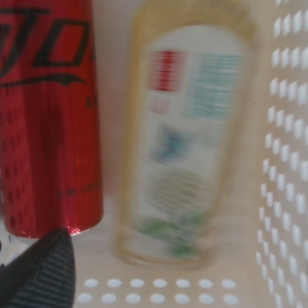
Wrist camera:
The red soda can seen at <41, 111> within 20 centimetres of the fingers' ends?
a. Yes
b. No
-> a
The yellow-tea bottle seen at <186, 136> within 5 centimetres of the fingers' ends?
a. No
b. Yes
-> a
